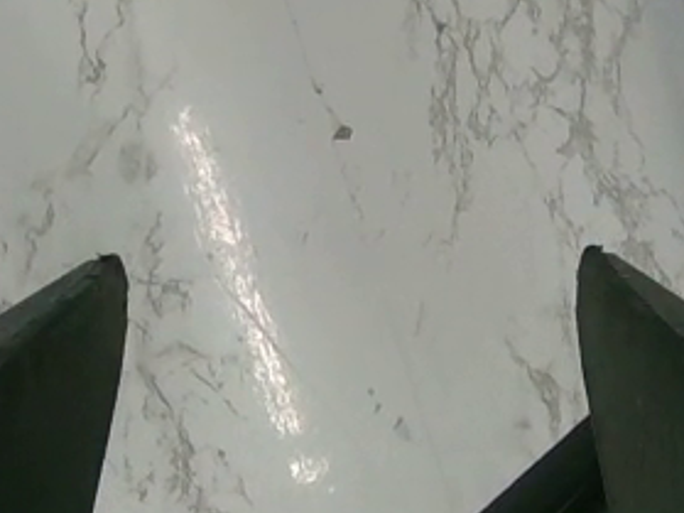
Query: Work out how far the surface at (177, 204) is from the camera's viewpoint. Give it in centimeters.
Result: 30 cm
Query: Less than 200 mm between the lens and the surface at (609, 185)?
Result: no
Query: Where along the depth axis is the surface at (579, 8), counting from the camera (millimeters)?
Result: 456 mm
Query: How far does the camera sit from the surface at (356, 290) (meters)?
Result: 0.35 m
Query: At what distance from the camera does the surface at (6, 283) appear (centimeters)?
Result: 26 cm
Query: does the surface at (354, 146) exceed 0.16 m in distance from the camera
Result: yes
